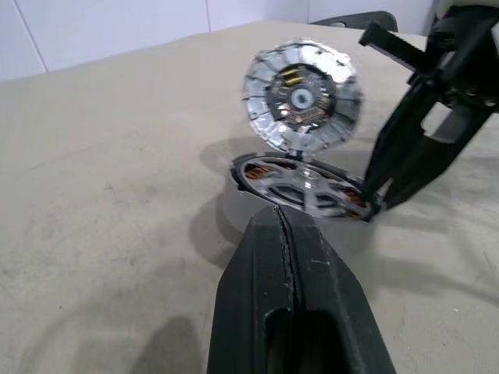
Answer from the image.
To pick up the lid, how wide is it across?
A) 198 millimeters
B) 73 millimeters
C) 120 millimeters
B) 73 millimeters
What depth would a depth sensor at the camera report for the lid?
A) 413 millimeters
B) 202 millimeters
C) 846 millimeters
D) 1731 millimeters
B) 202 millimeters
